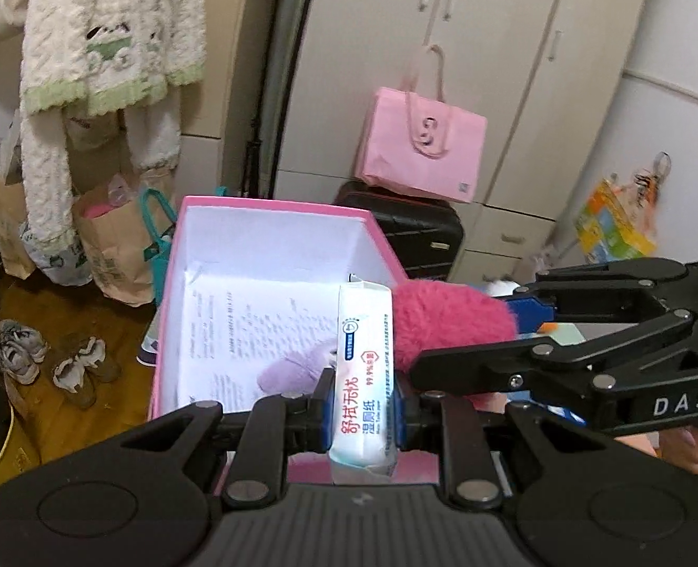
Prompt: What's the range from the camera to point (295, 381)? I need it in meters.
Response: 0.324

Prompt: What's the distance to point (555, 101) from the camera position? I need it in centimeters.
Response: 100.8

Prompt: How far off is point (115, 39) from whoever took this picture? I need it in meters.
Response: 0.562

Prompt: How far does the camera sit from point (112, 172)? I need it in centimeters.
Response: 107.3

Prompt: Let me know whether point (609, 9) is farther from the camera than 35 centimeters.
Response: yes

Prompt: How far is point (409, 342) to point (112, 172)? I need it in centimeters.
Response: 128.0

